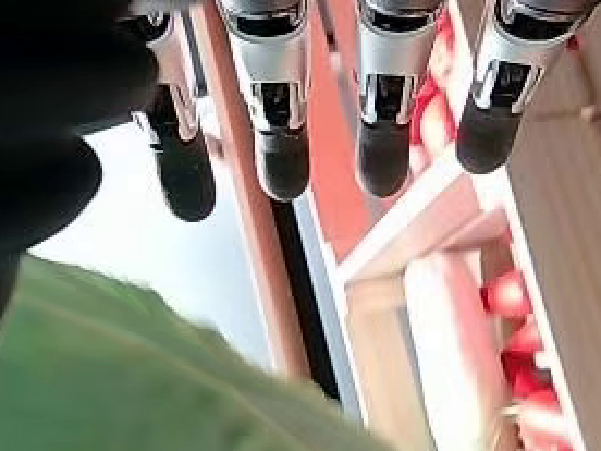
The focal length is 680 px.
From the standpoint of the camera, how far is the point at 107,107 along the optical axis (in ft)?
0.217

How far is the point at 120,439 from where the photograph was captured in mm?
110

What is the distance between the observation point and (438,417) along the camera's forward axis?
68.7 cm

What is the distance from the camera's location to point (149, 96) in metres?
0.074

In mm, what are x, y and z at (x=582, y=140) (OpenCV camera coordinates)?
(176, -52, 440)

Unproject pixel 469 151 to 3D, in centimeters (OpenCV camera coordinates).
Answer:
(4.3, -1.8, 17.9)

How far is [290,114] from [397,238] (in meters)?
0.498

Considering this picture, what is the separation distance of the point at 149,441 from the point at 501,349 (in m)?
0.600

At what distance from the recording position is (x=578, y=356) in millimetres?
388

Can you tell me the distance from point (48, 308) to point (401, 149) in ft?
0.331

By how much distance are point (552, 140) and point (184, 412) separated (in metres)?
0.378

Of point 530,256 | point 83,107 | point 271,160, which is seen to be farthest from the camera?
point 530,256

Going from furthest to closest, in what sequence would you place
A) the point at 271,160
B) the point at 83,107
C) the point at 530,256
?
the point at 530,256 > the point at 271,160 > the point at 83,107

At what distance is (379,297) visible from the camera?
784 mm

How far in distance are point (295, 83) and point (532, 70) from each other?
52 millimetres

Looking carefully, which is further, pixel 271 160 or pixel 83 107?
pixel 271 160

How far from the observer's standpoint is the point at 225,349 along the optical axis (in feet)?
0.399

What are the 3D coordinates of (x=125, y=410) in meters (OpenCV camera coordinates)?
(-0.029, 0.031, 0.113)

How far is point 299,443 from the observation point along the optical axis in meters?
0.107

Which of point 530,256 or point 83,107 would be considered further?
point 530,256

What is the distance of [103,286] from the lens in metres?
0.132

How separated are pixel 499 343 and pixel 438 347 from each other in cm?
6.2
